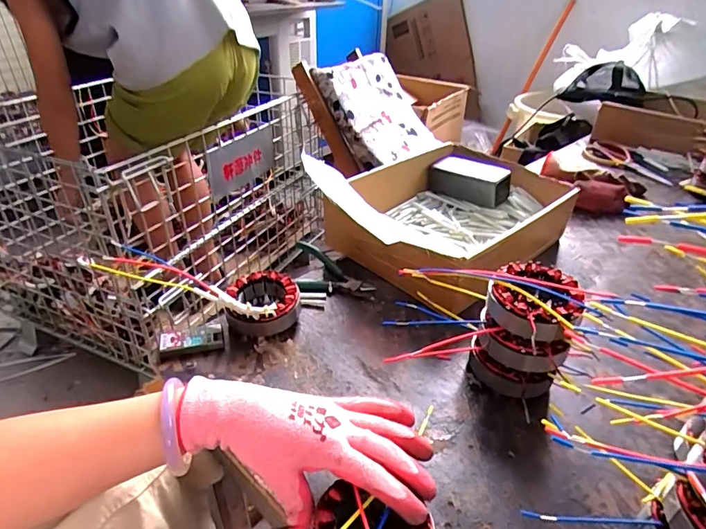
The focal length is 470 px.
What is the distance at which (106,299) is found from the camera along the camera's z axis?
109.7 cm

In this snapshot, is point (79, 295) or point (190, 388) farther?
point (79, 295)

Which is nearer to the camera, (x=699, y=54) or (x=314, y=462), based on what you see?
(x=314, y=462)

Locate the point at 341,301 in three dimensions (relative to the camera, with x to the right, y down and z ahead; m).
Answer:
(-0.014, 0.047, 0.592)

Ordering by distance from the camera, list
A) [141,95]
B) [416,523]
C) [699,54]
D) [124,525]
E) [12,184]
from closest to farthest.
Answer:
1. [416,523]
2. [124,525]
3. [141,95]
4. [12,184]
5. [699,54]

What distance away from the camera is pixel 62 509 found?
31.9cm

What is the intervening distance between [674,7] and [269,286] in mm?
1749

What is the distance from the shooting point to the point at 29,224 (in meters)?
1.108

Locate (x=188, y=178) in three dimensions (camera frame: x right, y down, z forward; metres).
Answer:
(-0.356, -0.188, 1.014)

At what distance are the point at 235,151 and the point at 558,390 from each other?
881 millimetres

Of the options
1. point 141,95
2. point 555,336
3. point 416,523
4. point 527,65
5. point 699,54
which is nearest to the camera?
point 416,523

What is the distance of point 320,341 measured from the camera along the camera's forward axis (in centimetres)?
53.5

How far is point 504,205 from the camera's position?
74.4 cm

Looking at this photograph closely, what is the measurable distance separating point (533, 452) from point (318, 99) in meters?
1.049

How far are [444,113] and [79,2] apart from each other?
1.168 metres

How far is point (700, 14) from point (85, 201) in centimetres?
187.3

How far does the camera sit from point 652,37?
1.254m

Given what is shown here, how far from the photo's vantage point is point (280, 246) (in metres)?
1.460

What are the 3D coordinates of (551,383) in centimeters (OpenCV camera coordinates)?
(20.1, 12.1, 47.3)

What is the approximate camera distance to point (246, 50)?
93.0 cm

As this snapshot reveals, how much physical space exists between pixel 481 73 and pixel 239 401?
6.616 feet

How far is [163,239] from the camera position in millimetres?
989

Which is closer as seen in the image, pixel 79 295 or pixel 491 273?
pixel 491 273
